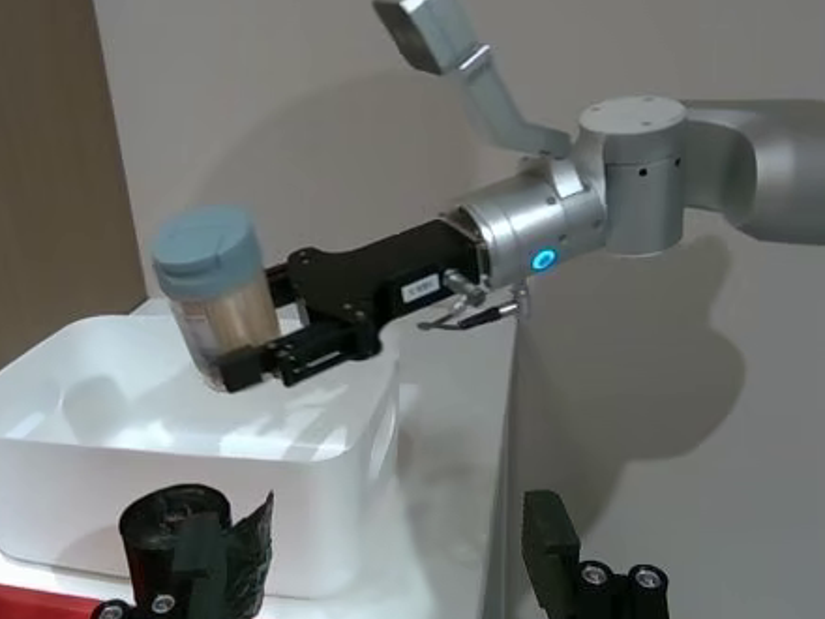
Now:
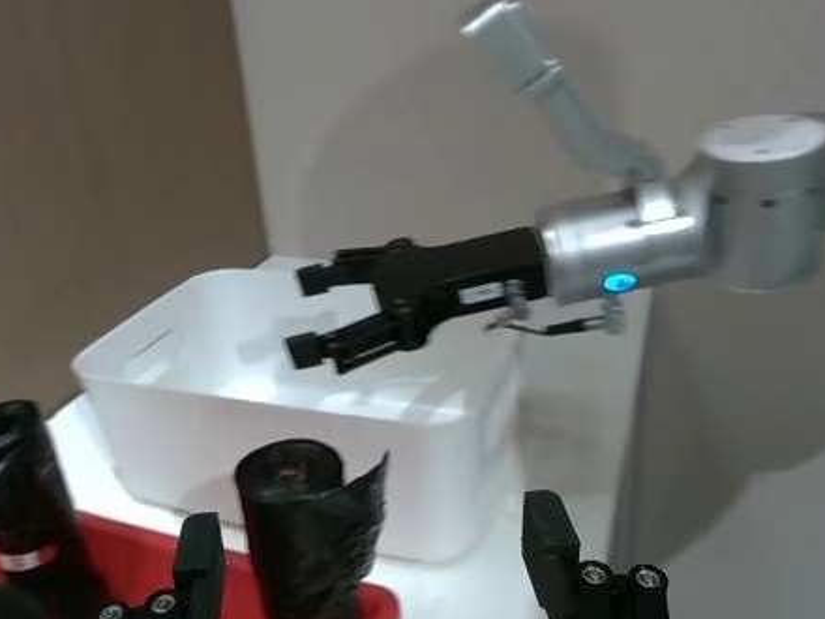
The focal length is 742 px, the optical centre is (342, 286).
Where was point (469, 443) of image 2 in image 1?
[353, 477]
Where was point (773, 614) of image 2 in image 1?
hidden
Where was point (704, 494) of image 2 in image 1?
[573, 510]
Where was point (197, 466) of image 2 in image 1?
[77, 519]
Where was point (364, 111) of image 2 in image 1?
[239, 155]
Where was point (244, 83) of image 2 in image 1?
[117, 128]
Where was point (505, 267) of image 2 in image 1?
moved
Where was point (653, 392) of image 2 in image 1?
[523, 417]
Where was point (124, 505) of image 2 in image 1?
out of view
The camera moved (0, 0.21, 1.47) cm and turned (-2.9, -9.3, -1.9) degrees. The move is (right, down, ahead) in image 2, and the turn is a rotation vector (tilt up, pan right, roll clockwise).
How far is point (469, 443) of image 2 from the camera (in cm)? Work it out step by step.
In image 1: (353, 477)
Lens distortion: small
Corrected for the turn = (353, 477) rotated by (2.9, 9.3, 1.9) degrees = (468, 442)
Parallax in x = 468 - 469 = -1 px, too small to triangulate
Depth by eye ~ 43.5 cm
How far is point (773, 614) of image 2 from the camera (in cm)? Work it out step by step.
In image 1: hidden, so can't triangulate
Depth by eye ~ 95.7 cm
